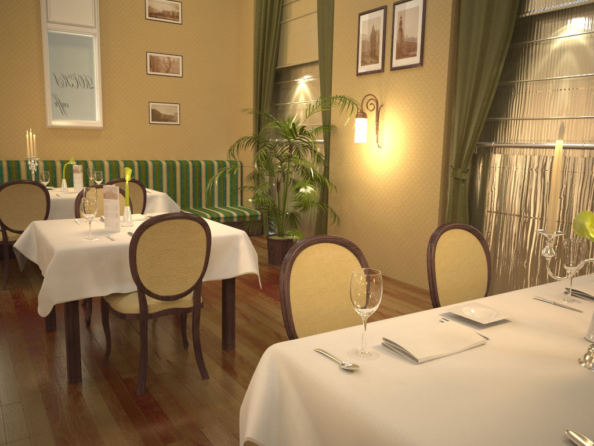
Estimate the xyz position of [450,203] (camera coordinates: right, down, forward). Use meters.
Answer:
(1.33, -0.17, 4.47)

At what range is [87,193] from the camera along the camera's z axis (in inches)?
134

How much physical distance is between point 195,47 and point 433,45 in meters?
3.89

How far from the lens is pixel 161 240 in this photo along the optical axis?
8.53 feet

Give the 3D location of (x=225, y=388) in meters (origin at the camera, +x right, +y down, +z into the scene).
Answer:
(-0.38, 0.89, 2.76)

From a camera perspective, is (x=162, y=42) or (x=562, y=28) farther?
(x=162, y=42)

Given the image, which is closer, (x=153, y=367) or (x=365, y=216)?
(x=153, y=367)

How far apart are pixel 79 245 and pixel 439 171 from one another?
3.06 metres

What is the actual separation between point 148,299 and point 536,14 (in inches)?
137

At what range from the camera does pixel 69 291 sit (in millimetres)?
2611

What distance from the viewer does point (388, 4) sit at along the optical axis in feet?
16.1

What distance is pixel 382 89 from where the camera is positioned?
16.6ft

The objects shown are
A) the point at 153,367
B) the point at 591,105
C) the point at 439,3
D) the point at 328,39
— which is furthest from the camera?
the point at 328,39

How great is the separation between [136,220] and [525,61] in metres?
3.18

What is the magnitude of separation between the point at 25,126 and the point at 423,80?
4.71 meters

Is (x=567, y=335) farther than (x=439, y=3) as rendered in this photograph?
No

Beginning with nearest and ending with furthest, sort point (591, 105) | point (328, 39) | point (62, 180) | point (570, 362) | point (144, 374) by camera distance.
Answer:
point (570, 362) < point (144, 374) < point (591, 105) < point (62, 180) < point (328, 39)

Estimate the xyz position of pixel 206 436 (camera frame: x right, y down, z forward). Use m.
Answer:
(-0.41, 0.96, 2.31)

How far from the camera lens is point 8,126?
20.1 ft

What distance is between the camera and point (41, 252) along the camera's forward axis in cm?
298

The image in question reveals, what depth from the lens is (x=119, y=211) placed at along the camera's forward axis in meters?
3.09

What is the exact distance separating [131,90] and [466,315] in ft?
20.4

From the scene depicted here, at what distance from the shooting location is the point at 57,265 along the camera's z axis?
259 centimetres
